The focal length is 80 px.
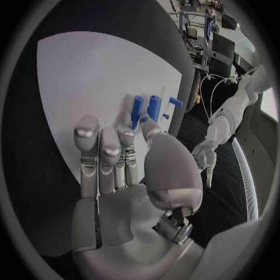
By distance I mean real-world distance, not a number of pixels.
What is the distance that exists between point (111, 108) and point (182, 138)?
1567mm

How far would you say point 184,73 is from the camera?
26.9 centimetres

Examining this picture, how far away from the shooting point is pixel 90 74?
0.214 feet

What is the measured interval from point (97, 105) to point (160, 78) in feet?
0.478

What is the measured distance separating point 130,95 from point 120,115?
0.031 metres

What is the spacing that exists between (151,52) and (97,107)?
0.124 meters

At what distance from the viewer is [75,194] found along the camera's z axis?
10.6 centimetres

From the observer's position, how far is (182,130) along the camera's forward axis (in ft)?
5.081

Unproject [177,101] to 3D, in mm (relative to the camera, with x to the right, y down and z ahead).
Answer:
(110, -87, 194)

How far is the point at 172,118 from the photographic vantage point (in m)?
0.365

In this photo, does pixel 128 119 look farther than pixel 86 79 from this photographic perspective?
Yes

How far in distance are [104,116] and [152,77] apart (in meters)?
0.110

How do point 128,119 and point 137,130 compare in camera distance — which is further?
point 137,130

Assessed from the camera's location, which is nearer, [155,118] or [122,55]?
[122,55]

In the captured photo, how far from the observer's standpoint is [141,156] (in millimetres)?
238

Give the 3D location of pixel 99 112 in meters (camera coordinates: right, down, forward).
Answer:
(-0.051, -0.028, 0.094)

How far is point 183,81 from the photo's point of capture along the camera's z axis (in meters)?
0.292

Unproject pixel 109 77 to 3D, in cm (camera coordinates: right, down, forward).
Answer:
(-3.6, -6.3, 8.3)

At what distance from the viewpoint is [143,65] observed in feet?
0.364

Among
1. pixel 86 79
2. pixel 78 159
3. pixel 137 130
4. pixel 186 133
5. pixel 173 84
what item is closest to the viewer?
pixel 86 79

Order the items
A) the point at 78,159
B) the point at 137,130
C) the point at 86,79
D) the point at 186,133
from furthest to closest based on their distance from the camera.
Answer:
the point at 186,133
the point at 137,130
the point at 78,159
the point at 86,79

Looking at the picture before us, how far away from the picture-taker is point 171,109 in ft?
0.927

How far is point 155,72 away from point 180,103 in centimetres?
10.6
